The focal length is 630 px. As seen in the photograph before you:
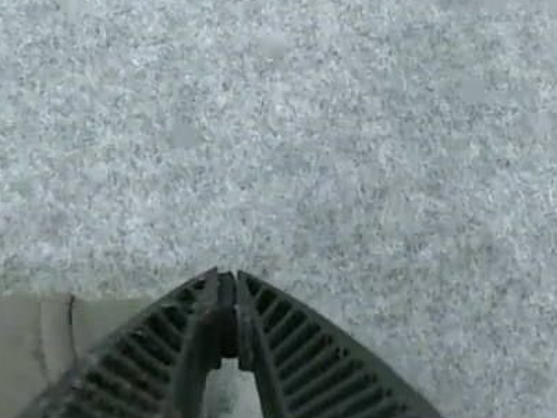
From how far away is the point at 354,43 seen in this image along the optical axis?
0.210 meters

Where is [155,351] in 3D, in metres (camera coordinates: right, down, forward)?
(-0.021, 0.025, 0.109)

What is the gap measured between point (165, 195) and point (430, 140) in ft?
0.284

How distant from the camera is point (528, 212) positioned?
20.2 cm

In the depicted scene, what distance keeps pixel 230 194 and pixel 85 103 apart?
5.1 cm

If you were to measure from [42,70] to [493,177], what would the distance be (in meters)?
0.143

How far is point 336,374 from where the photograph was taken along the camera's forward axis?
4.08 inches

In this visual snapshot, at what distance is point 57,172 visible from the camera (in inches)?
7.07

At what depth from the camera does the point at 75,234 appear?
6.90 inches

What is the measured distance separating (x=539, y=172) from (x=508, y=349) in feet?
0.193

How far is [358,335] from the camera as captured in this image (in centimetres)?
18.1

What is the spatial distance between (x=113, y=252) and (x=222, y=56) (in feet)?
0.234

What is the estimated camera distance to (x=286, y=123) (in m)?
0.198

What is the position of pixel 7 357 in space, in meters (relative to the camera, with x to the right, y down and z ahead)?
(-0.063, 0.035, 0.148)

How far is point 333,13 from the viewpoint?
21.2 cm

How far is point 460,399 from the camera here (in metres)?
0.180

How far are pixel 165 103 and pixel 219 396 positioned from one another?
8.7 centimetres

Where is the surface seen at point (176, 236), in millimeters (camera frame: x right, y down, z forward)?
(-29, 8, 179)
